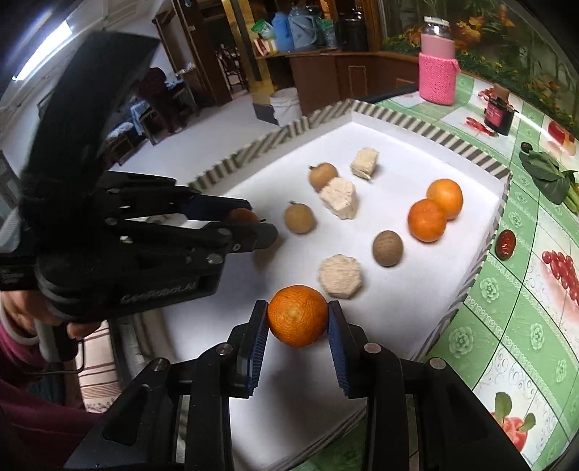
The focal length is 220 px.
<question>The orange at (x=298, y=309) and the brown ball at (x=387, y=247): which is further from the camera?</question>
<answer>the brown ball</answer>
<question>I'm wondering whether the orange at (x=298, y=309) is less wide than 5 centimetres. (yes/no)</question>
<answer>yes</answer>
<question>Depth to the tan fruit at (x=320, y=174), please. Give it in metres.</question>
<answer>approx. 0.179 metres</answer>
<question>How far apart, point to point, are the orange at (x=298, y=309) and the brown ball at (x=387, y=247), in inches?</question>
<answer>approx. 2.8 inches</answer>
